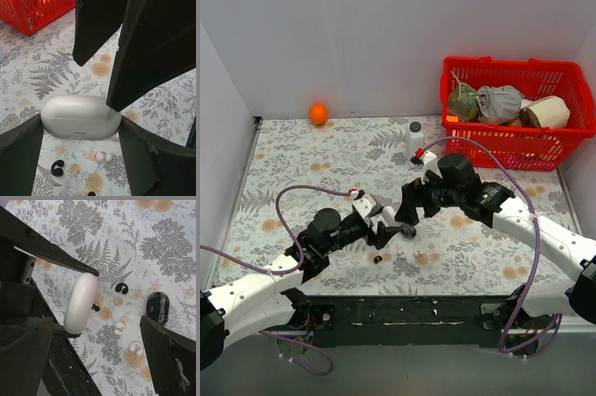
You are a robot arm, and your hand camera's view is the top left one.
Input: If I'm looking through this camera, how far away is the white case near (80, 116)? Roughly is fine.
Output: 12 centimeters
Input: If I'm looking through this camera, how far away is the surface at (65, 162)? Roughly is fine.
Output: 28 centimeters
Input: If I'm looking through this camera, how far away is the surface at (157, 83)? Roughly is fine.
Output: 10 centimeters
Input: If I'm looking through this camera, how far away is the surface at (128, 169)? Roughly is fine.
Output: 12 centimeters
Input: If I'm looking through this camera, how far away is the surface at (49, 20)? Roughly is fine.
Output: 46 centimeters
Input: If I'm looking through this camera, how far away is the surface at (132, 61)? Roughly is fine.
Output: 9 centimeters
